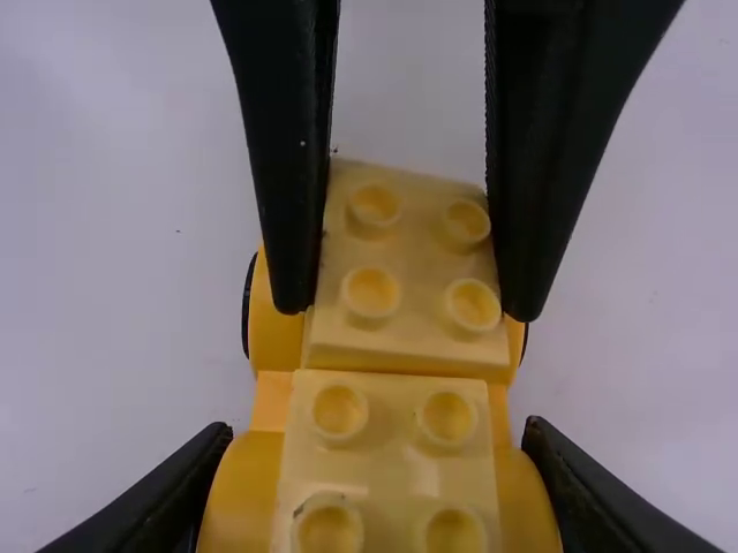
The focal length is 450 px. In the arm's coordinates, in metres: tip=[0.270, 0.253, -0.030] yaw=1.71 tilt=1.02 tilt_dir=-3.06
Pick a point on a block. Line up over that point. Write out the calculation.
Block: at (388, 471)
Spot straight below the gripper: (373, 447)
Error right in the image ≈ -0.001 m
Error up in the image ≈ -0.011 m
Image right, in the arm's axes = (cos(yaw), sin(yaw)) = (cos(1.71), sin(1.71)) = (-0.139, 0.990)
Image up, in the arm's axes = (-sin(yaw), cos(yaw)) = (-0.990, -0.139)
Move = error right × image right + error up × image up = -0.001 × (-0.139, 0.990) + (-0.011) × (-0.990, -0.139) = (0.011, 0.001) m
Goal = tip + move = (0.270, 0.253) + (0.011, 0.001) = (0.281, 0.254) m
Distance to move = √(0.011² + 0.001²) = 0.011 m
Lined up before moving (within 0.02 m)? 0.011 < 0.02, so yes
